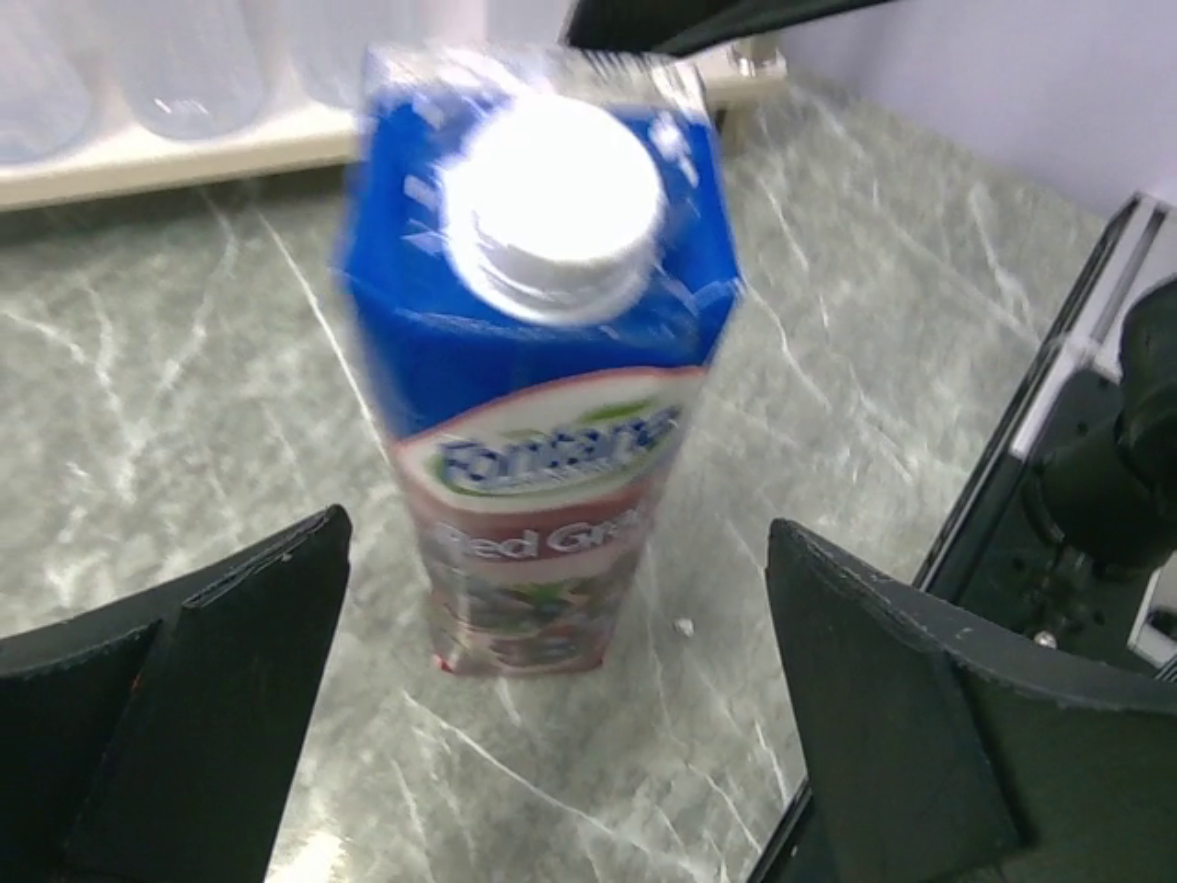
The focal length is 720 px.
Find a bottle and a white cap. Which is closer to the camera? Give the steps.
Bottle: pixel (186, 65), depth ≈ 32.4 cm
White cap: pixel (554, 192), depth ≈ 10.3 cm
Compare the depths: 10.3 < 32.4
Answer: white cap
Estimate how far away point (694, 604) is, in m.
0.32
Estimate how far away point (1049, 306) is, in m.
0.44
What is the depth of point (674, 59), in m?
0.15
